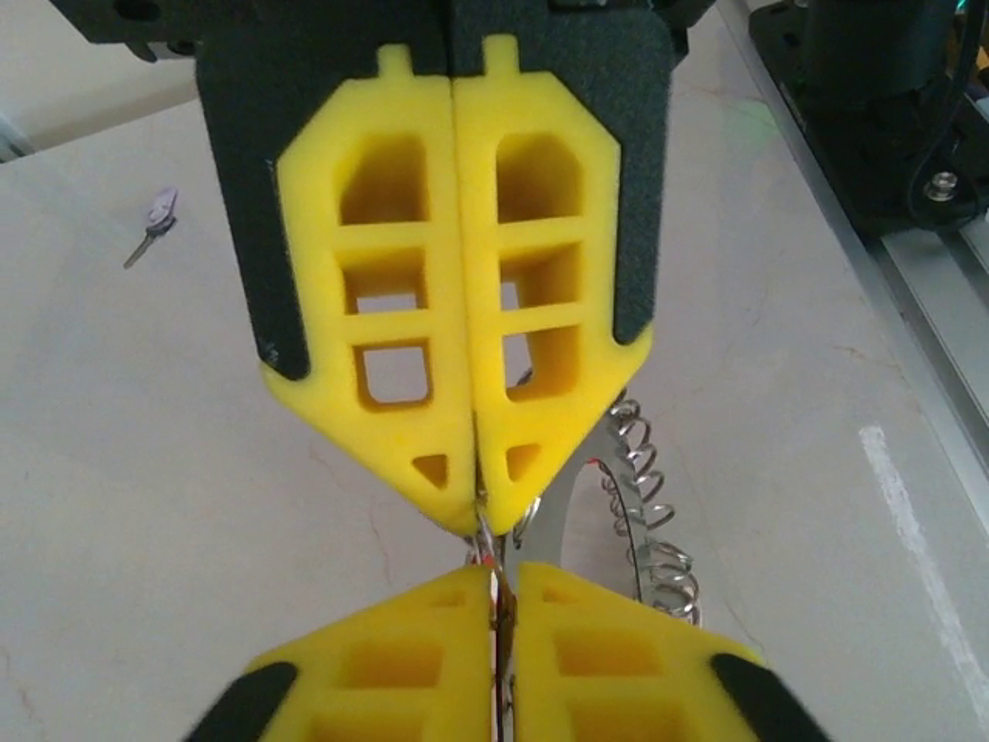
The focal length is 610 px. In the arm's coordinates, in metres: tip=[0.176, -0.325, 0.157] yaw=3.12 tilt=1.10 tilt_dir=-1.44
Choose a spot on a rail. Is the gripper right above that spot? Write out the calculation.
Rail: at (927, 309)
Spot straight below the gripper: (505, 596)
Gap right in the picture ≈ 0.141 m
Gap up in the picture ≈ 0.140 m
Picture right, in the arm's axes = (cos(yaw), sin(yaw)) = (cos(3.12), sin(3.12)) = (-1.000, 0.022)
Picture up, in the arm's axes = (-sin(yaw), cos(yaw)) = (-0.022, -1.000)
Move = gap right * picture right + gap up * picture up = 0.141 * (-1.000, 0.022) + 0.140 * (-0.022, -1.000) = (-0.144, -0.137) m
Target = tip + move = (0.176, -0.325) + (-0.144, -0.137) = (0.032, -0.462) m
Length of the move = sqrt((-0.144)^2 + (-0.137)^2) = 0.199 m
Lined up (within 0.02 m)? 0.199 >= 0.02, so no
